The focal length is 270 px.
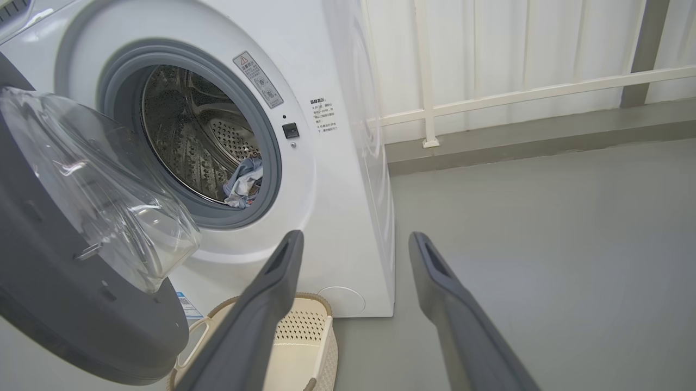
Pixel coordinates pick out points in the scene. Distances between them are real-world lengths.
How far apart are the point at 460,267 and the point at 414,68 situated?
774 mm

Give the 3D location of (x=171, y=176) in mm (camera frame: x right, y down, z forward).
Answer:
(-375, -38, 559)

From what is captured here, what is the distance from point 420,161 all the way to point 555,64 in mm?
608

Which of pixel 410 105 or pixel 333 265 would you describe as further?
pixel 410 105

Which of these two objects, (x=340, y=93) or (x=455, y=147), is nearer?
(x=340, y=93)

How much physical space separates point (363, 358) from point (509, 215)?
587 millimetres

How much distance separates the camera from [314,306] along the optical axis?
0.526 meters

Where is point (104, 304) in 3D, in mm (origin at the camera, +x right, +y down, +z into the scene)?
(-192, 88, 201)

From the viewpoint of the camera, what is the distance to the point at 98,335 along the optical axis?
7.68 inches

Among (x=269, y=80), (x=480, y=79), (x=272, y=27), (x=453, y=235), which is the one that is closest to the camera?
(x=272, y=27)

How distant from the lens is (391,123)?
111.2 cm

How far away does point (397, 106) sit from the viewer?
1.116 meters

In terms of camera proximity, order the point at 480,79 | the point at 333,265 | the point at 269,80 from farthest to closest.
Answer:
the point at 480,79 → the point at 333,265 → the point at 269,80

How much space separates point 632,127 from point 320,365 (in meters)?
1.279

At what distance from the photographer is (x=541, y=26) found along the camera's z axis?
909 millimetres

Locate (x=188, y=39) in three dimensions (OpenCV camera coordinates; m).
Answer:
(-0.215, -0.210, 0.352)

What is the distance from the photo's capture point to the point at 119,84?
0.401 metres

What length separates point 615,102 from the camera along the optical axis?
1.035 m

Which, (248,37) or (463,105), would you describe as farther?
(463,105)

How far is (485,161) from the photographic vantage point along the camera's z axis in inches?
41.83

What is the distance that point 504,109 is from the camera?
1.119 m

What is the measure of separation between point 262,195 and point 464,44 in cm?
95.5

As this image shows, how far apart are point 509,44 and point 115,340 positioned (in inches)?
50.19
